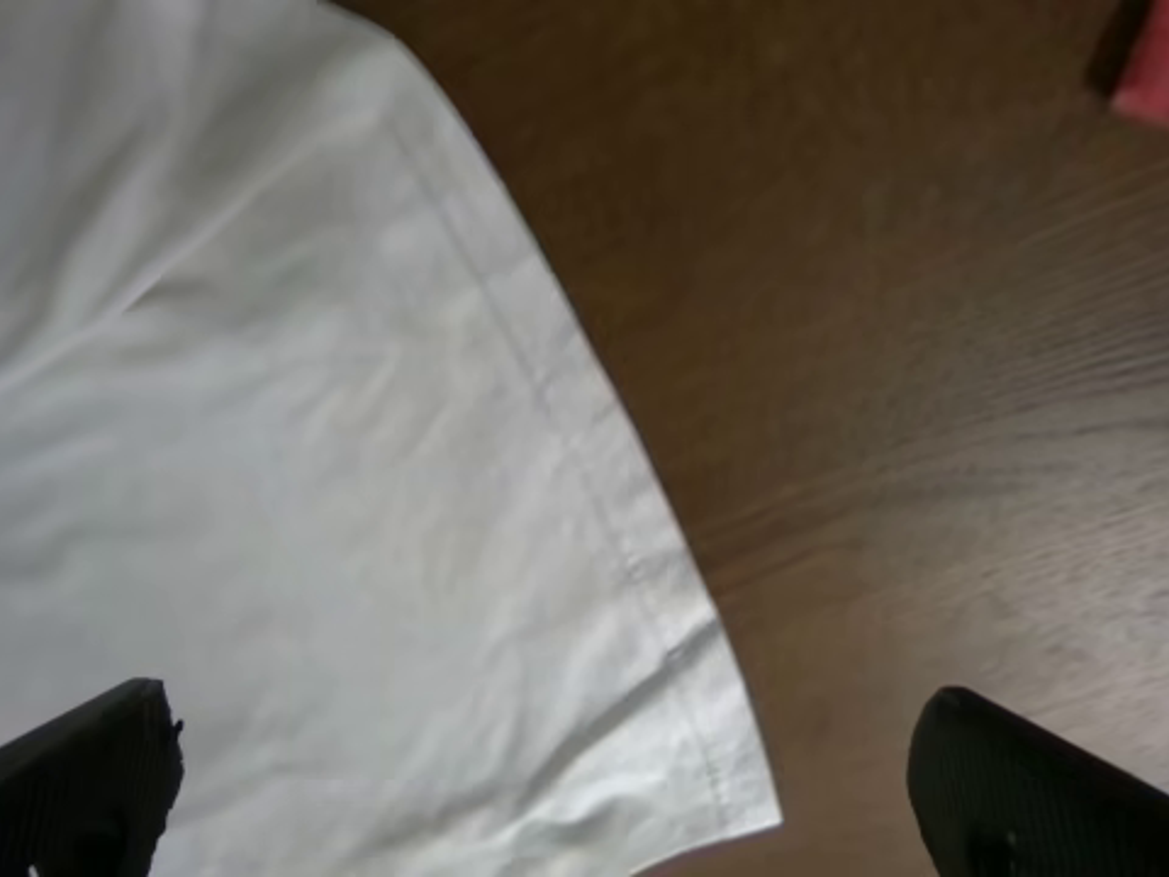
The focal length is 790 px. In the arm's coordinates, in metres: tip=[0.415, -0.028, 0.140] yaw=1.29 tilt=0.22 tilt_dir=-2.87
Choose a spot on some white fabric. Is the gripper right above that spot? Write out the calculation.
White fabric: at (200, 434)
Spot straight below the gripper: (605, 436)
Gap right in the image ≈ -0.131 m
Gap up in the image ≈ -0.004 m
Image right, in the arm's axes = (cos(yaw), sin(yaw)) = (cos(1.29), sin(1.29)) = (0.277, 0.961)
Image up, in the arm's axes = (-sin(yaw), cos(yaw)) = (-0.961, 0.277)
Move = gap right * image right + gap up * image up = -0.131 * (0.277, 0.961) + (-0.004) * (-0.961, 0.277) = (-0.032, -0.127) m
Target = tip + move = (0.415, -0.028) + (-0.032, -0.127) = (0.383, -0.155) m
Distance to move = sqrt((-0.032)^2 + (-0.127)^2) = 0.131 m
Lined up (within 0.02 m)? 0.131 >= 0.02, so no
